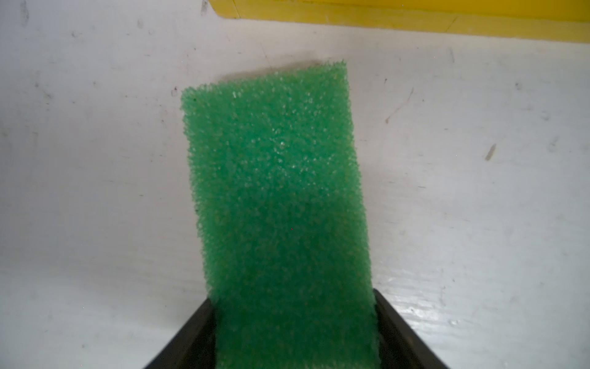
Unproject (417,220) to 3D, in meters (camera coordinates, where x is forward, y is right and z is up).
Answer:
(0.102, 0.060, -0.018)

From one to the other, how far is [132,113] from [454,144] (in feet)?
0.529

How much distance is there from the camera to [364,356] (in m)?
0.079

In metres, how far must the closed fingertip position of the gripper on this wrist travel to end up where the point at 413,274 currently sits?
0.061

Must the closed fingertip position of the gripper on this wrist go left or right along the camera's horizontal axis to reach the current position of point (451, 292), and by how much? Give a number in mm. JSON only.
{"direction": "right", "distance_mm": 78}

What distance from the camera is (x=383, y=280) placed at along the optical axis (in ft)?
0.340

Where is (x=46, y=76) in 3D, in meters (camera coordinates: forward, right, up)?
(0.109, -0.130, 0.051)

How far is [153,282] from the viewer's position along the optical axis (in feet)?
0.358

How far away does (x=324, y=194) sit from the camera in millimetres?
87

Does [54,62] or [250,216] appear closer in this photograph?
[250,216]

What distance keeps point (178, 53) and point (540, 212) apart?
0.190 meters

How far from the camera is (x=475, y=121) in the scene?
0.325 feet

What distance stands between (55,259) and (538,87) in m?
0.256

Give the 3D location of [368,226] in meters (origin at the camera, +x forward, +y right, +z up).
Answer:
(0.103, 0.037, -0.022)

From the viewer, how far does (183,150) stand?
0.350ft

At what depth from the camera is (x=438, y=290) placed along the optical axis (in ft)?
0.334

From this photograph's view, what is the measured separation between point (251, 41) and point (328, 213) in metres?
0.087

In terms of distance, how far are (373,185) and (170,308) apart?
4.75 inches

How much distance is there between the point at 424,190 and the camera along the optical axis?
0.101 m

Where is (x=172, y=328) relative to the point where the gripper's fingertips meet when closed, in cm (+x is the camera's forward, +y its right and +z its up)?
(1.5, -6.3, -2.2)

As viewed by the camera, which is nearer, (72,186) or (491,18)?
(491,18)

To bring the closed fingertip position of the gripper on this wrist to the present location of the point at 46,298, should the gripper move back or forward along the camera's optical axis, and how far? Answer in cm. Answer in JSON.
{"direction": "forward", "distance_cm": 1.8}

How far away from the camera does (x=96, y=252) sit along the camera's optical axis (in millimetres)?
110

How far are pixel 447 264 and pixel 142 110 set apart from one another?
169 millimetres
